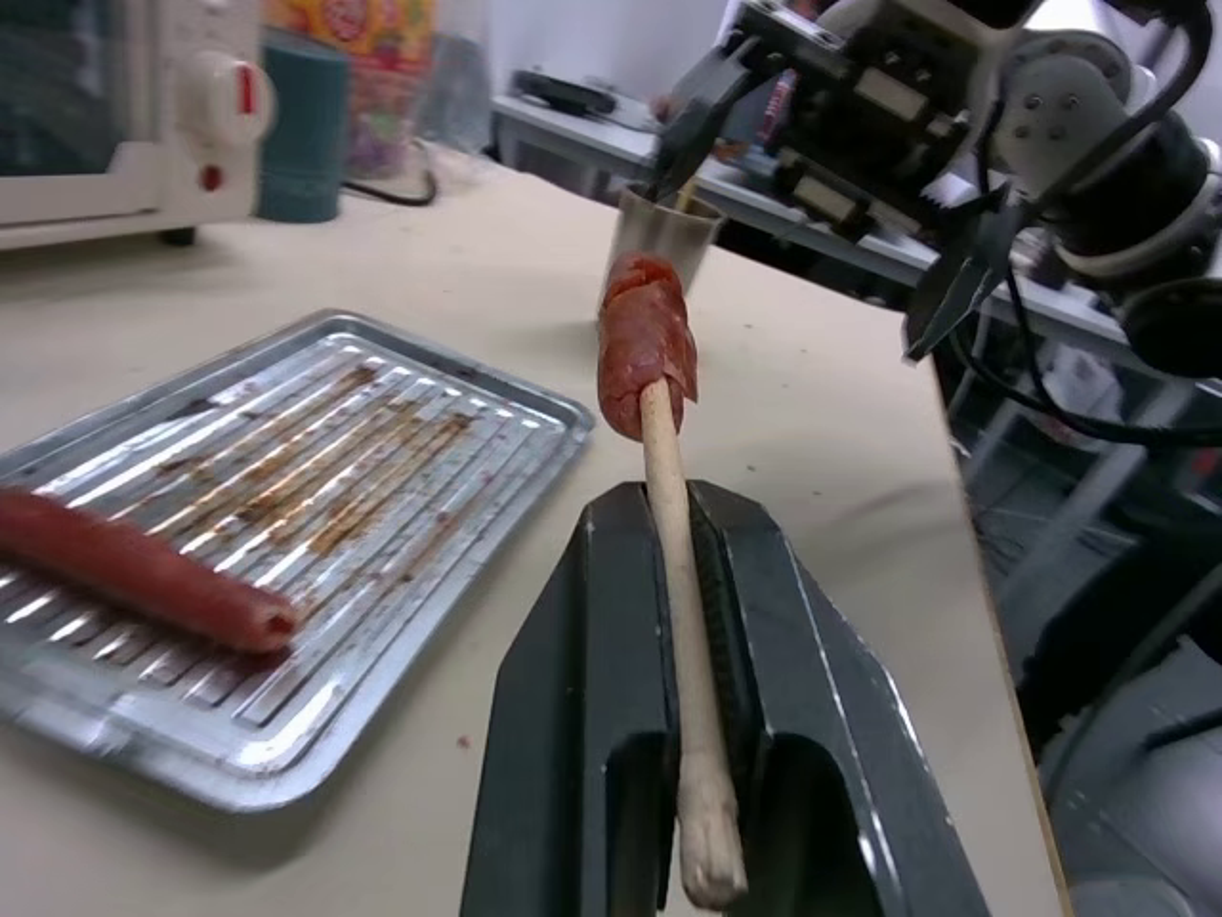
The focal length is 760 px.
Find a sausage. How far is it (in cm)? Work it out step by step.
Pixel: (90, 553)
Edge pixels: (128, 607), (155, 539)
Apparent span = sqrt((155 - 128)^2 + (607 - 539)^2) = 73 px
Real span: about 1.7 cm
Distance = focal length * real span / apparent span = 760 * 1.7 / 73 = 17.7 cm
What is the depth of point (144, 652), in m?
0.177
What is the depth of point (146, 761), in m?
0.151
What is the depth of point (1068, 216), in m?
0.303
